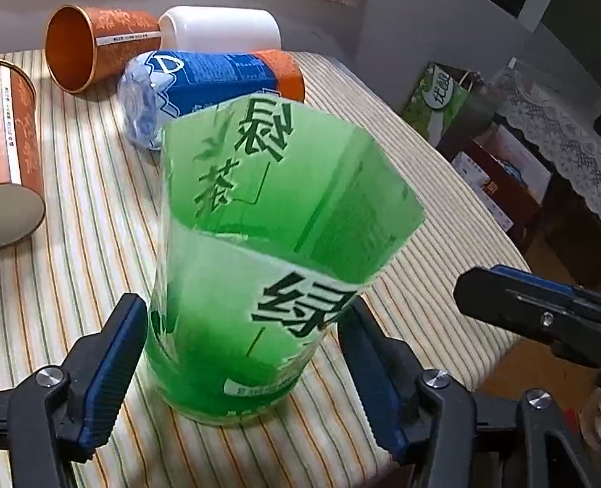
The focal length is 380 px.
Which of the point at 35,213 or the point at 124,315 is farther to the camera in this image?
the point at 35,213

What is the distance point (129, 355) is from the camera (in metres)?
0.092

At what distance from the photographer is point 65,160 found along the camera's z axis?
0.203 m

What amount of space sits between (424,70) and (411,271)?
2.066 ft

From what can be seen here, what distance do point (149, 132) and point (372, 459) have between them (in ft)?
0.723

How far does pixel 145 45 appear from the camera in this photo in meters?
0.264

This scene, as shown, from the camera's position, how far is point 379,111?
41.4cm

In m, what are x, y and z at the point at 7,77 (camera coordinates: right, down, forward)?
(-0.152, -0.086, 0.141)

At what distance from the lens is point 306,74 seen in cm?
40.9

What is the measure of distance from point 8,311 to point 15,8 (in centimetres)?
32.7

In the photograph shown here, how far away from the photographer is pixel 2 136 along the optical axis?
0.128 meters

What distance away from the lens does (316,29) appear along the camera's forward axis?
0.500 meters

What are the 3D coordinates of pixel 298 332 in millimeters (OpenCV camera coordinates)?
(0, 20, 85)

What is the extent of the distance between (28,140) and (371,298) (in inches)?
8.32

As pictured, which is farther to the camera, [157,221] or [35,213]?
[157,221]

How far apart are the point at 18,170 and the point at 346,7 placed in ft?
1.728

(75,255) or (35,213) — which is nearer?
(35,213)

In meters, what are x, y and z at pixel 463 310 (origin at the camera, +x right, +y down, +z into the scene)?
(0.062, 0.026, 0.134)

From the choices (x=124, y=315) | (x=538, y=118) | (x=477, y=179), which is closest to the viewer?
(x=124, y=315)

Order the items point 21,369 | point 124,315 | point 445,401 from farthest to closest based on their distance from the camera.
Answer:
point 21,369
point 124,315
point 445,401

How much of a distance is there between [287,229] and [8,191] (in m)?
0.121

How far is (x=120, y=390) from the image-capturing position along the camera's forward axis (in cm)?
8.4

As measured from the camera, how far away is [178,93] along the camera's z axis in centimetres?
19.9
